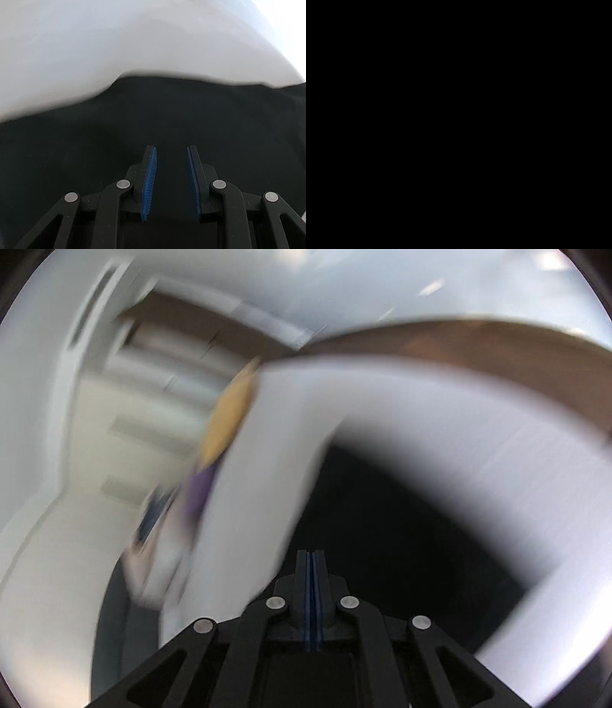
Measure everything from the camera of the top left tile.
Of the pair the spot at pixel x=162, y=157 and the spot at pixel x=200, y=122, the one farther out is the spot at pixel x=200, y=122.
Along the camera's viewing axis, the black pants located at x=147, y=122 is 20.4 centimeters out.
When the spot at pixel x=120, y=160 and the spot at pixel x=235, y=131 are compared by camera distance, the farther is the spot at pixel x=235, y=131.
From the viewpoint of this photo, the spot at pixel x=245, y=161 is 19.7 centimeters away.
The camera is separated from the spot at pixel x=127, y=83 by 23.7 centimeters.
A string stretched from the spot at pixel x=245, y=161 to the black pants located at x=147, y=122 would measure 13.3 centimeters.
